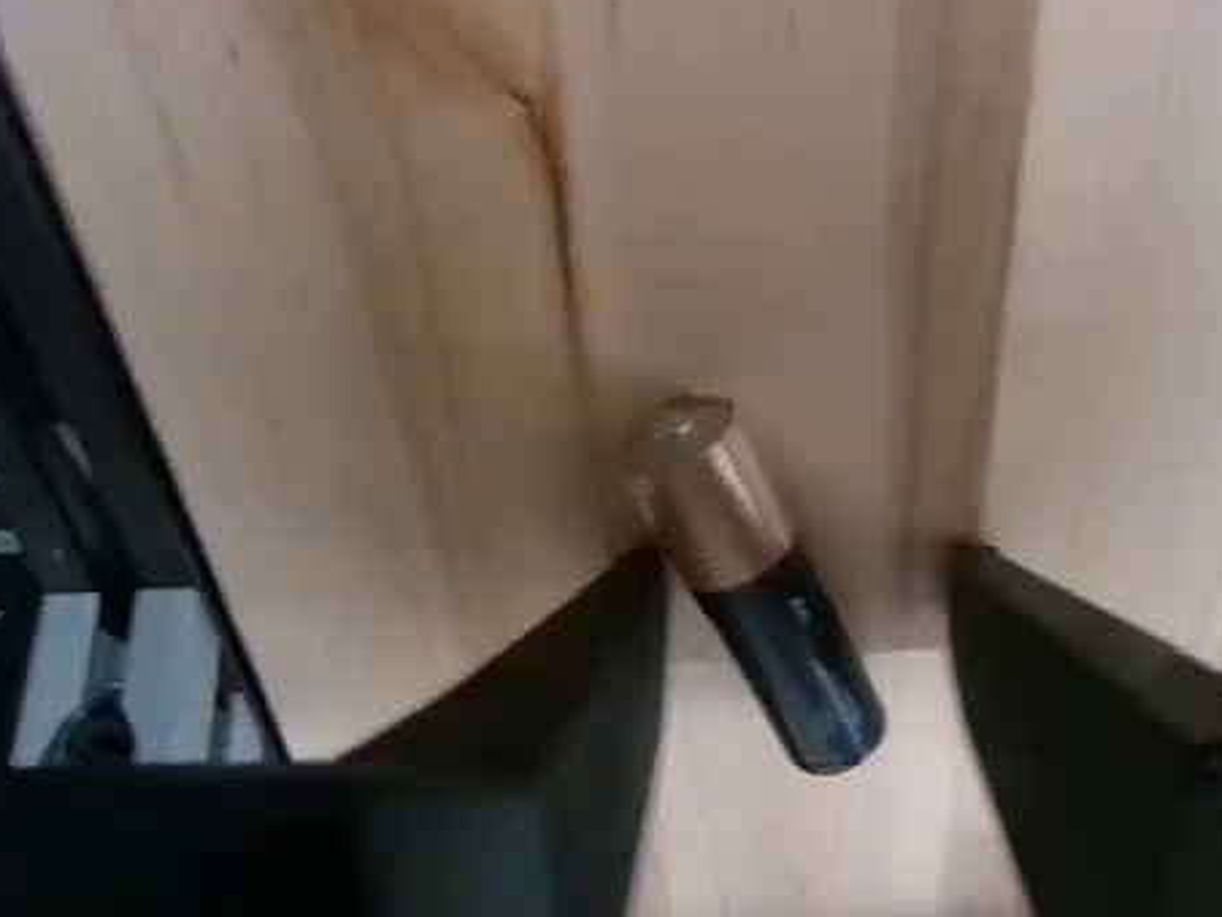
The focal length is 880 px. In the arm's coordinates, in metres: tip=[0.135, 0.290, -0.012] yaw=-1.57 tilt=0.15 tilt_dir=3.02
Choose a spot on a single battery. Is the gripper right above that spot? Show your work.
Single battery: at (761, 588)
Going straight down, the gripper lands at: (820, 583)
Offset right in the picture: about -0.008 m
Offset up in the picture: about 0.011 m
Picture right, in the arm's axes = (cos(yaw), sin(yaw)) = (cos(-1.57), sin(-1.57)) = (0.001, -1.000)
Picture up, in the arm's axes = (-sin(yaw), cos(yaw)) = (1.000, 0.001)
Move = offset right * picture right + offset up * picture up = -0.008 * (0.001, -1.000) + 0.011 * (1.000, 0.001) = (0.011, 0.008) m
New position = tip + move = (0.135, 0.290) + (0.011, 0.008) = (0.146, 0.298) m
Length of the move = sqrt(0.011^2 + 0.008^2) = 0.014 m
Lined up (within 0.02 m)? 0.014 < 0.02, so yes
